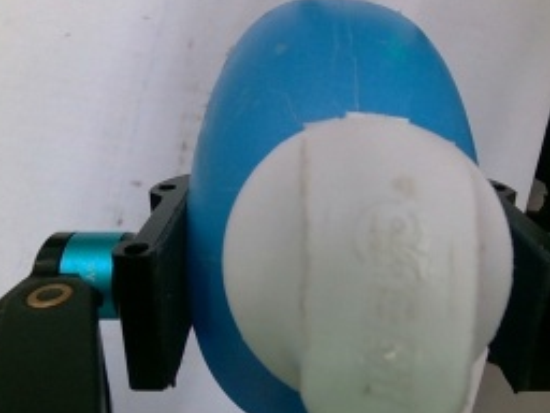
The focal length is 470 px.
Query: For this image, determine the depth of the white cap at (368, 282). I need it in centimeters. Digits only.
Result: 5.5
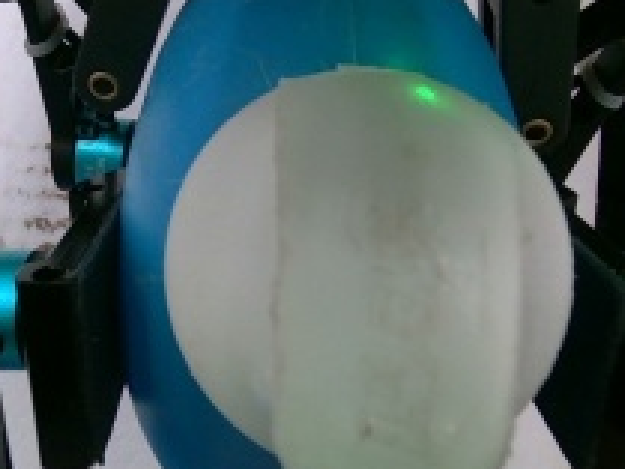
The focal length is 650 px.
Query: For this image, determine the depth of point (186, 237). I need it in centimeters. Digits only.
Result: 6.8
